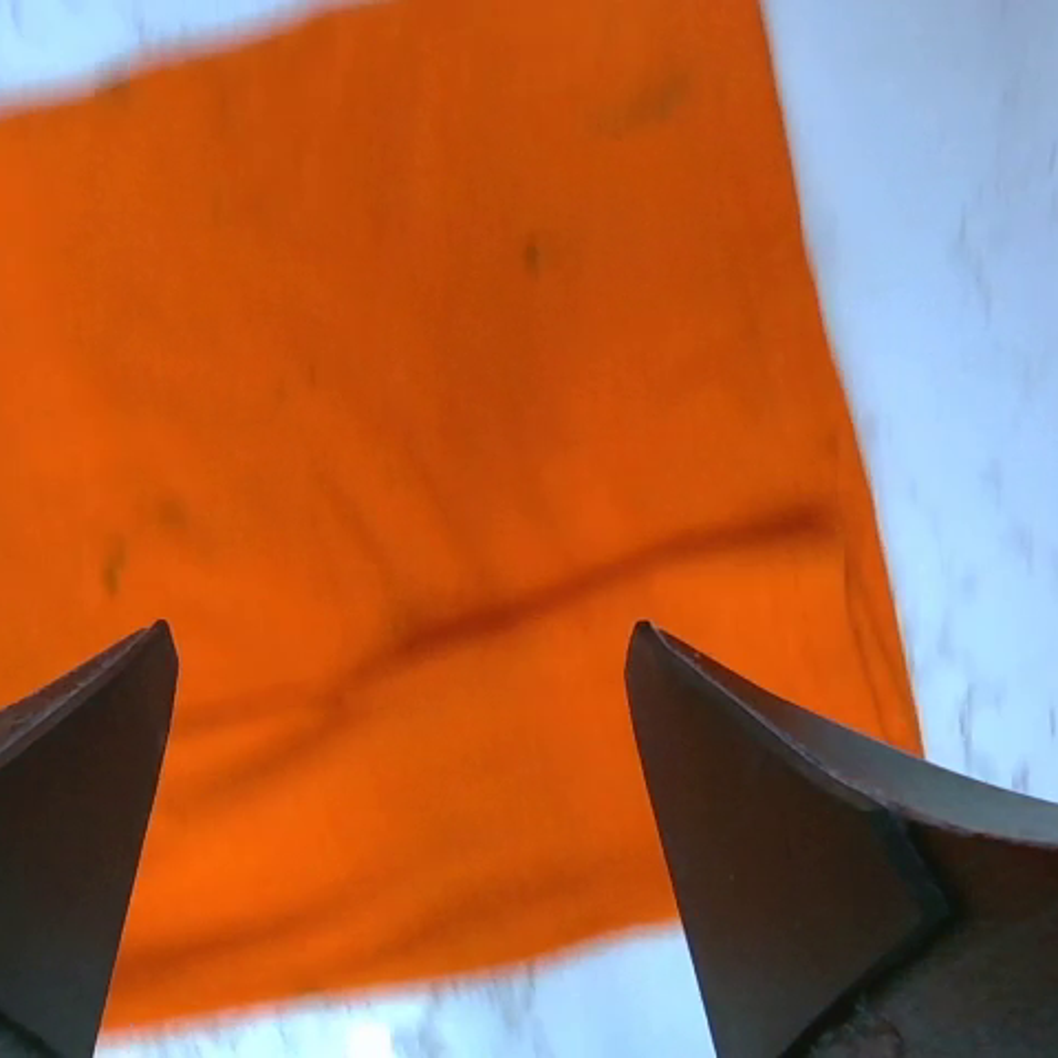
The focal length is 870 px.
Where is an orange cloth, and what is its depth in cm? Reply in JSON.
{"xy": [375, 347], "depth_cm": 26.2}
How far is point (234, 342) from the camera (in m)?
0.264
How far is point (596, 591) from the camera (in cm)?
27.0
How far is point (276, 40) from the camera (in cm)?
24.7
